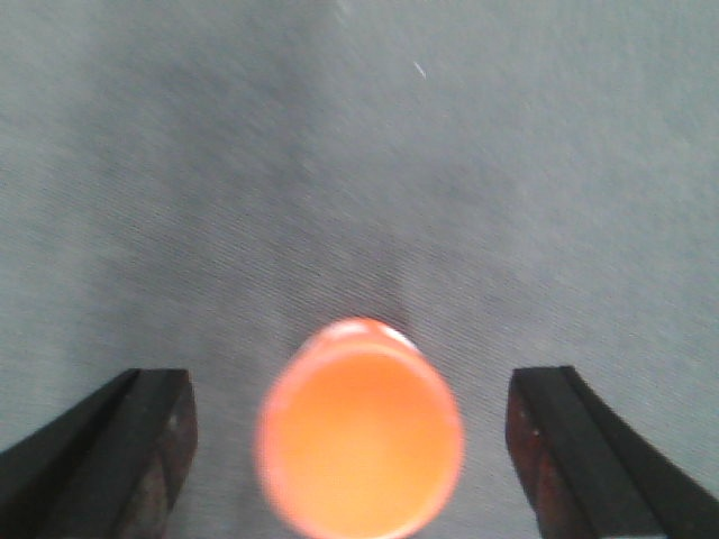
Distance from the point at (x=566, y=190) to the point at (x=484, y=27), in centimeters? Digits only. 6.5
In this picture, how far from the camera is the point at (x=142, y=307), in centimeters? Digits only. 20.1
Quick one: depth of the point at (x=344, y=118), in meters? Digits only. 0.202
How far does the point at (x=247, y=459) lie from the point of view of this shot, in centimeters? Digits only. 20.3
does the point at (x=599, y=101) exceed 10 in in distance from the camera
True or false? false
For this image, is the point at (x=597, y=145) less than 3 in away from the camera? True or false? false
